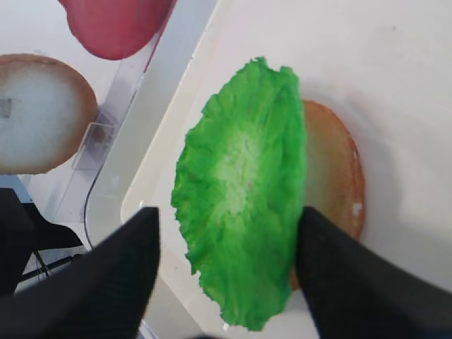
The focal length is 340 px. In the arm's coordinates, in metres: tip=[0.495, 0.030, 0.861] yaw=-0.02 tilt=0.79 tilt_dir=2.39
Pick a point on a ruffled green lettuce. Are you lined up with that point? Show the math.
Ruffled green lettuce: pixel (244, 183)
Spot straight below the gripper: (240, 227)
Error right in the image ≈ 0.002 m
Error up in the image ≈ 0.017 m
Image right, in the arm's axes = (cos(yaw), sin(yaw)) = (cos(-0.02), sin(-0.02)) = (1.000, -0.020)
Image up, in the arm's axes = (-sin(yaw), cos(yaw)) = (0.020, 1.000)
Move = error right × image right + error up × image up = 0.002 × (1.000, -0.020) + 0.017 × (0.020, 1.000) = (0.002, 0.017) m
New position = tip + move = (0.495, 0.030) + (0.002, 0.017) = (0.497, 0.047) m
Distance to move = √(0.002² + 0.017²) = 0.017 m
Lined up (within 0.02 m)? 0.017 < 0.02, so yes
